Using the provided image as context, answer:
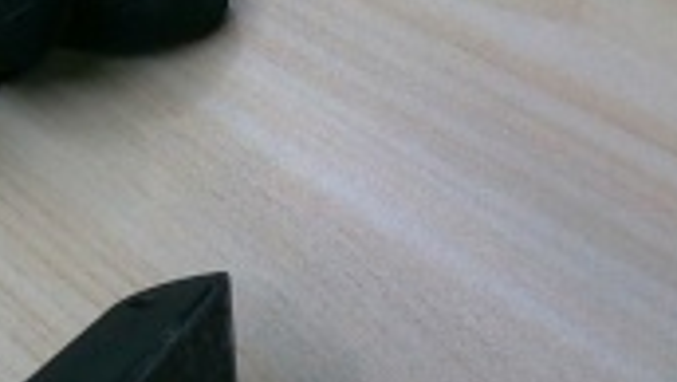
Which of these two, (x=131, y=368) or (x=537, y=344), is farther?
(x=537, y=344)

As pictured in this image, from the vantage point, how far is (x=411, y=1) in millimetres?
142

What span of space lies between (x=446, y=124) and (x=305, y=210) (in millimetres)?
25

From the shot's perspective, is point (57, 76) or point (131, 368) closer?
point (131, 368)

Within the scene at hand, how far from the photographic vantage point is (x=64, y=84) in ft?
0.462

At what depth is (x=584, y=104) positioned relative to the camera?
12.6cm

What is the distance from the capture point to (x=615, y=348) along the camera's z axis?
4.12 inches

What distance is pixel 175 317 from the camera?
7.7 cm

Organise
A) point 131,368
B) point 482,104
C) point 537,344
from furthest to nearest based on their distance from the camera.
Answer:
1. point 482,104
2. point 537,344
3. point 131,368

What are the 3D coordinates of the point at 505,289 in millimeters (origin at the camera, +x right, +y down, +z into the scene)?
(22, 13, 111)

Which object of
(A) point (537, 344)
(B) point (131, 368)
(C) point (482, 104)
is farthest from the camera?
(C) point (482, 104)

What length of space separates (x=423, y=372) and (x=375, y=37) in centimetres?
5.7

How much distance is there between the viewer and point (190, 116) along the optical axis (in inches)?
5.28

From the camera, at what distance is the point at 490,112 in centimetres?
12.7

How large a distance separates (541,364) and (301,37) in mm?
66

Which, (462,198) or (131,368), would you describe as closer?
(131,368)

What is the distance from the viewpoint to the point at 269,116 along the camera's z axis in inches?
5.20

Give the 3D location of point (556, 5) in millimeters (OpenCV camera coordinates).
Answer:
(36, -30, 138)

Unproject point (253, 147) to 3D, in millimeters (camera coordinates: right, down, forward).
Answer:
(-12, -6, 129)

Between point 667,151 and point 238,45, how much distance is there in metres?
0.068

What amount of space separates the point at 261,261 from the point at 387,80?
3.5cm

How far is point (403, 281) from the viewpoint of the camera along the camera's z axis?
11.4cm

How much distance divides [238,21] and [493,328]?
6.7 cm
